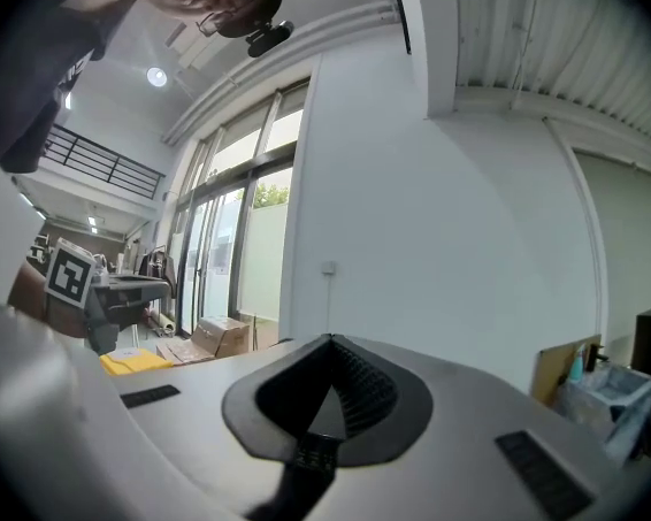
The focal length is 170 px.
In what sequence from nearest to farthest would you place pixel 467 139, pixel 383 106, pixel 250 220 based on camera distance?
pixel 467 139
pixel 383 106
pixel 250 220

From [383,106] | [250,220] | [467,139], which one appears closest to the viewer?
[467,139]

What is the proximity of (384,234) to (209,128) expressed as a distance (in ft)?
16.367

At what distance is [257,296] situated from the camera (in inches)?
72.07

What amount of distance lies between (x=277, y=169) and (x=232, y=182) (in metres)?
0.859

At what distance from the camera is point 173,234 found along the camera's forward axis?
317.7 cm

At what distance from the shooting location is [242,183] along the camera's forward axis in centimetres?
223.8

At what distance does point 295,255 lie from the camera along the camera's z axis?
1.298 m

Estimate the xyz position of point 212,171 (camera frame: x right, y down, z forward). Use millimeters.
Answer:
(-2041, -1545, 2572)

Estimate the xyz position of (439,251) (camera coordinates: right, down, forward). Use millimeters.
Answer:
(667, -47, 892)

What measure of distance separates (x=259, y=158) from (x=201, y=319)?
2.092m

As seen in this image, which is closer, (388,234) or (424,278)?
(424,278)

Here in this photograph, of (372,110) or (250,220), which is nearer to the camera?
(372,110)

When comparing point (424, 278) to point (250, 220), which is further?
point (250, 220)

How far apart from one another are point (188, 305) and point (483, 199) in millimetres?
3852

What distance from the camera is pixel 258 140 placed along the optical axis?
7.263ft

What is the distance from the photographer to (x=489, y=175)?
78.0 cm

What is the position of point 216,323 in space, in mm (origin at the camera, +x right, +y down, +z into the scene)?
(-1012, 597, 1440)

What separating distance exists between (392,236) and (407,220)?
5.53 inches

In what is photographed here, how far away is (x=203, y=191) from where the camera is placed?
8.722ft

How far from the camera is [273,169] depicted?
2.050 metres

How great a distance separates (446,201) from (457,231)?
202mm

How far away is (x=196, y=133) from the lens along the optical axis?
3.246m
